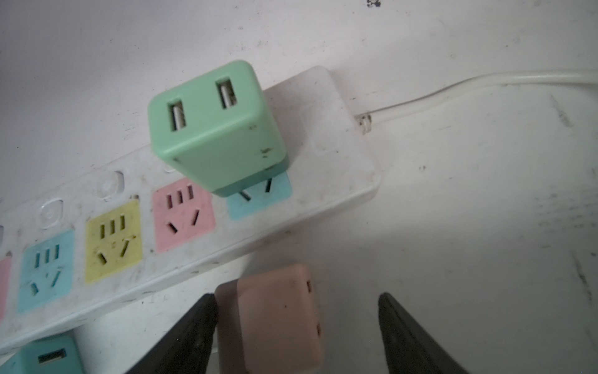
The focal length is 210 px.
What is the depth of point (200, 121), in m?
0.068
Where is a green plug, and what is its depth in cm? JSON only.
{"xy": [215, 134], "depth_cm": 6.7}
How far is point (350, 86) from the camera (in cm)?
15.3
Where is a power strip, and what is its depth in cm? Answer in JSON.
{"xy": [73, 277], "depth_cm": 11.2}
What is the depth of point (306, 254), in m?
0.124
